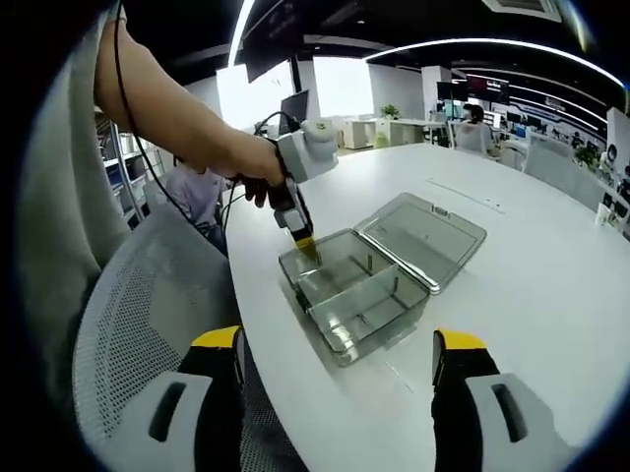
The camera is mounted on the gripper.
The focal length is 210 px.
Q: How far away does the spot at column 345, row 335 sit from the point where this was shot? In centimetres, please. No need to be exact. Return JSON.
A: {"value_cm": 22}
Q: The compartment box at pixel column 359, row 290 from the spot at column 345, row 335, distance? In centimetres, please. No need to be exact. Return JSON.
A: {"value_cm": 6}
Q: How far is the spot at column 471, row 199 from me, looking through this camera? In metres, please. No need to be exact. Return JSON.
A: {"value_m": 0.46}
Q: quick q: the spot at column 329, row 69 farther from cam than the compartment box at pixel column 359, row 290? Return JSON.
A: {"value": true}
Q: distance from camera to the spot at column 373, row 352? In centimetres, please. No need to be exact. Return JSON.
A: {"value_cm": 19}
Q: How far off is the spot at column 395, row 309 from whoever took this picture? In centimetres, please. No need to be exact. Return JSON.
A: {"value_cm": 24}
